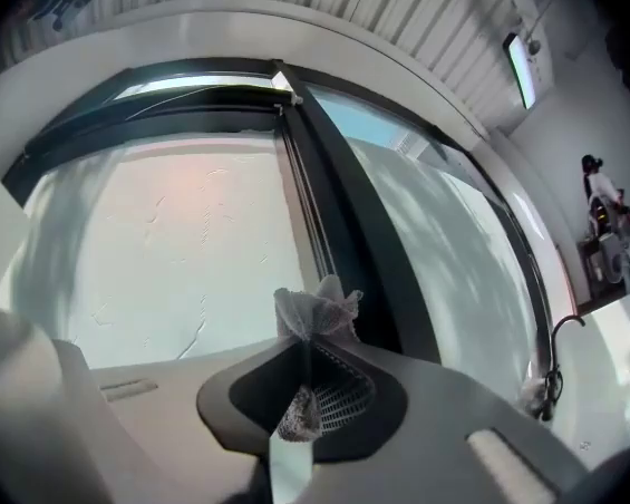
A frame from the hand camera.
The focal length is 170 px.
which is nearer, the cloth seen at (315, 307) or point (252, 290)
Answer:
the cloth seen at (315, 307)
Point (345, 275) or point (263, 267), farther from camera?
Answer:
point (263, 267)
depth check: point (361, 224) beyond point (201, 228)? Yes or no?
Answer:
no
